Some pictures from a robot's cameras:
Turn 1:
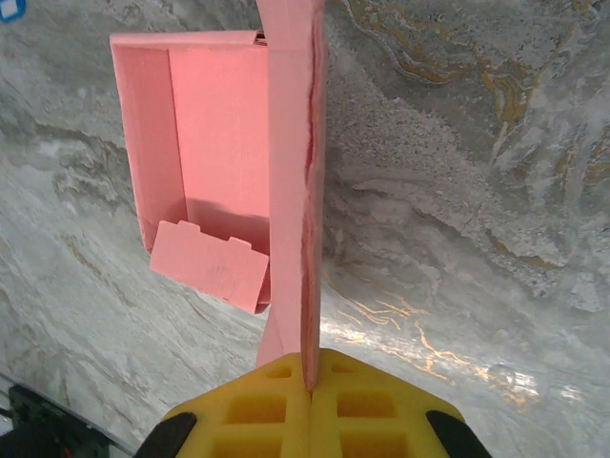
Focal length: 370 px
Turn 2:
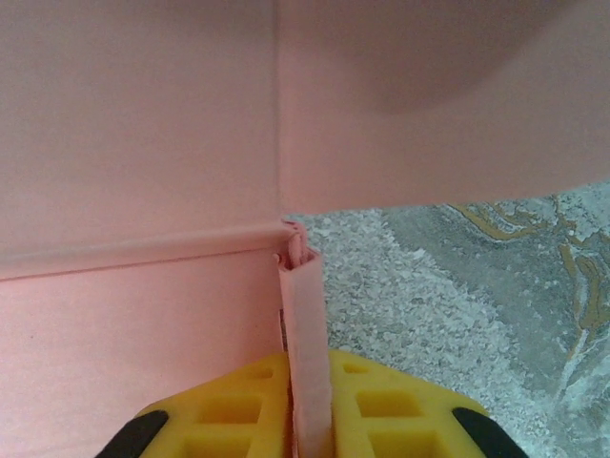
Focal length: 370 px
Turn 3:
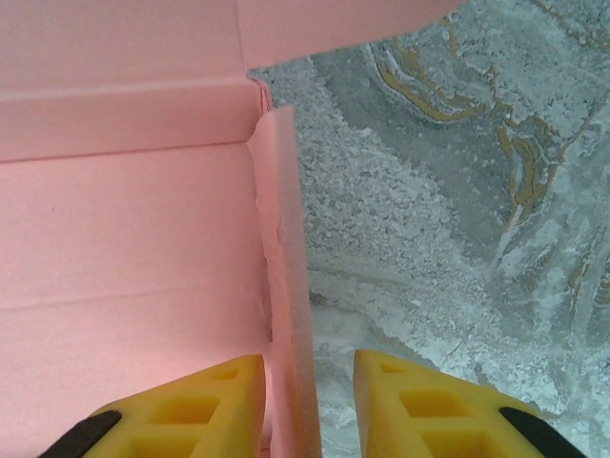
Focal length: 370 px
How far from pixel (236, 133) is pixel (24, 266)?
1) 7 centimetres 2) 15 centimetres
1
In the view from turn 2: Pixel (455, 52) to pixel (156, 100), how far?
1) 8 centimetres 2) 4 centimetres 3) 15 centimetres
1
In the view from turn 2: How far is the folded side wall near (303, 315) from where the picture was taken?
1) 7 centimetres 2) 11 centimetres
1
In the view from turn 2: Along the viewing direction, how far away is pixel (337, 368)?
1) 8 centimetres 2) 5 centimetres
1
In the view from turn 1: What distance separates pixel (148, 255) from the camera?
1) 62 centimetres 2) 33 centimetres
2
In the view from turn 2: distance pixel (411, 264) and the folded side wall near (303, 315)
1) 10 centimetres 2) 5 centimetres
2
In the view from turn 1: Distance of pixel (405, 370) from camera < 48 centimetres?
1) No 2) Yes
2
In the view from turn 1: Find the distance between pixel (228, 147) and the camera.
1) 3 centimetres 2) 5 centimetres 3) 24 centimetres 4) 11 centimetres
3
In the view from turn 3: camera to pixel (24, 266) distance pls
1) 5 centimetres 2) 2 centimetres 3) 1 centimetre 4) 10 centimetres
4
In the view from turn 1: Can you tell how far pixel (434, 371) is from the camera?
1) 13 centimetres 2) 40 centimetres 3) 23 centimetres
3
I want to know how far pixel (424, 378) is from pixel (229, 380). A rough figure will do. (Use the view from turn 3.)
4 centimetres
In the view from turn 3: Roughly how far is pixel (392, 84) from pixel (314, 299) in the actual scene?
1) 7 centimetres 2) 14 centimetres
1
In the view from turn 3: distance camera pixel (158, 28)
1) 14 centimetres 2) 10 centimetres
2
